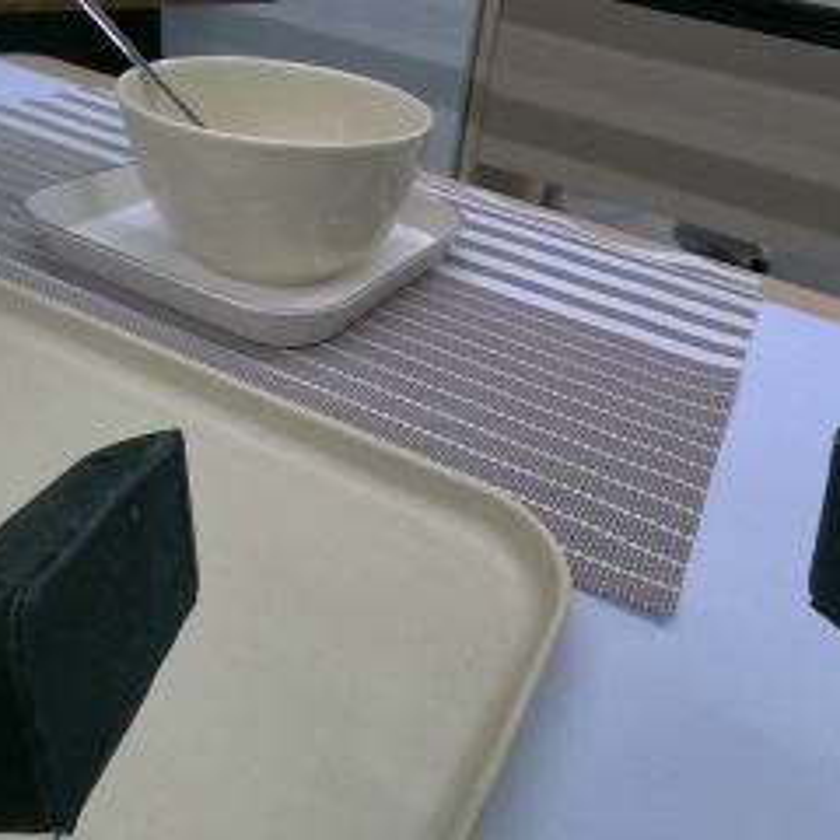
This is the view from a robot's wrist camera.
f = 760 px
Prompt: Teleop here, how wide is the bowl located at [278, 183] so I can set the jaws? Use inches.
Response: 4 in.

